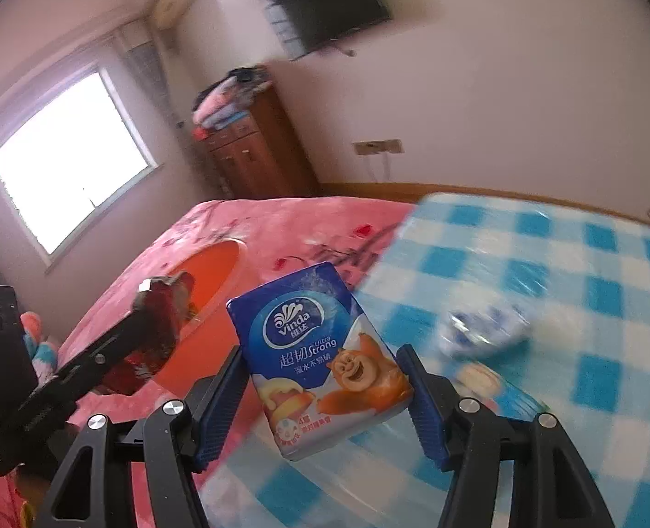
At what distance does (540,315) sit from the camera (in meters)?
0.236

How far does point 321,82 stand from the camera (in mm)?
1523

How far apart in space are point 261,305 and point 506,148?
146.7 cm

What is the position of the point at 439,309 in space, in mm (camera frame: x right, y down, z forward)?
(131, 52, 305)

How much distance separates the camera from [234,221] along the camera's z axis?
1088 mm

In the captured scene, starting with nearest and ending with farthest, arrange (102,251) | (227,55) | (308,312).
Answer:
1. (308,312)
2. (227,55)
3. (102,251)

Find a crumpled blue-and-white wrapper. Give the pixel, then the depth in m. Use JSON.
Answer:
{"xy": [485, 330], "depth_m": 0.237}

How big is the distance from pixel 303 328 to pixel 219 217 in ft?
4.102

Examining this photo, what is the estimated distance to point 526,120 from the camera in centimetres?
92.5

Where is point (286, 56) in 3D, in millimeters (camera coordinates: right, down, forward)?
(-251, -1376, 1504)

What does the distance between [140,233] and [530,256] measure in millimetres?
2835

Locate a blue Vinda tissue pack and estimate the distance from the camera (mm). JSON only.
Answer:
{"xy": [318, 360], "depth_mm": 99}

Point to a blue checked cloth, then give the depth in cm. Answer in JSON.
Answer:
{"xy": [553, 287], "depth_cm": 25.0}

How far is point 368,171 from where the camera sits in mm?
1847

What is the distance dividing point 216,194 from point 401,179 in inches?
75.95

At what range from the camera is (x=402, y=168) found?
164.7 cm

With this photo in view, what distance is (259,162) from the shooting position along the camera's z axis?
2031mm

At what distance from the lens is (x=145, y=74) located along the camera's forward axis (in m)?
1.810

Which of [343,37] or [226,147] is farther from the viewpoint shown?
[226,147]

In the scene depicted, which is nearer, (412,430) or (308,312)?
(308,312)

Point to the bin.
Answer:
(213, 296)
